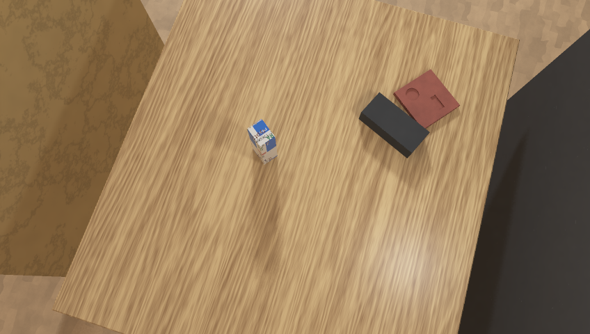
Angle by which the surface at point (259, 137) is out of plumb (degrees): 89°
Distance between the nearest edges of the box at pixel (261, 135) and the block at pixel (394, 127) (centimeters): 17.1 centimeters
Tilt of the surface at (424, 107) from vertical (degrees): 90°
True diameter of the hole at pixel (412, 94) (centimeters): 2.6 centimeters
